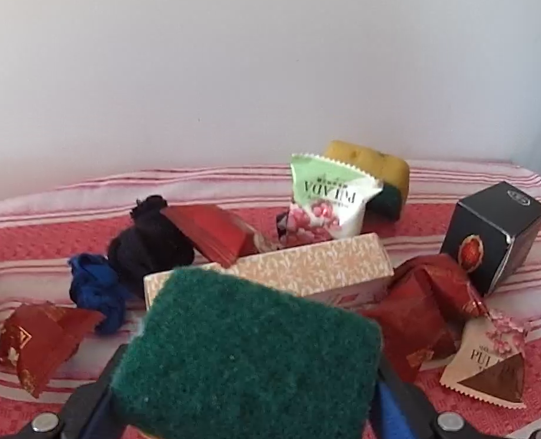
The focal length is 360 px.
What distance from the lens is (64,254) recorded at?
0.775 ft

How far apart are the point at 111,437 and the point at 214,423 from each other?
30 mm

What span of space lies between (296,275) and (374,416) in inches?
3.36

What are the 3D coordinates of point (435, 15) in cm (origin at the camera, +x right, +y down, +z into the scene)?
(18.5, -23.3, 32.7)

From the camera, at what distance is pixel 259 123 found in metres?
0.35

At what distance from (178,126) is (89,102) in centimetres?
8.8

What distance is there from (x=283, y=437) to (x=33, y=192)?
34.9 centimetres

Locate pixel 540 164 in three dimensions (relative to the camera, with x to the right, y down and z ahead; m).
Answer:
(0.475, -0.110, 0.499)

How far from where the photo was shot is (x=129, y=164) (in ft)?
1.09

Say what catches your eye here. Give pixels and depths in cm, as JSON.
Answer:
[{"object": "brown-white packet", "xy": [489, 367], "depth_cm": 15.5}, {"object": "long patterned box", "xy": [318, 267], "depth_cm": 17.2}, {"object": "green-white snack packet", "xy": [327, 202], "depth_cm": 20.7}, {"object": "black box", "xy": [495, 238], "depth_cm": 19.3}]

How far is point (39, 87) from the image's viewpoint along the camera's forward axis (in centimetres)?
26.4

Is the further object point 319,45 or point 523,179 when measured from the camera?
point 523,179

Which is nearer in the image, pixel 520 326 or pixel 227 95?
pixel 520 326

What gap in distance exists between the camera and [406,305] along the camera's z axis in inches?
6.25

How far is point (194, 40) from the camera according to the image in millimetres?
289

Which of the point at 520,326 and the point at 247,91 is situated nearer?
the point at 520,326

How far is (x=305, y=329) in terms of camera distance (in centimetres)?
9.7

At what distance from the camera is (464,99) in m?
0.40
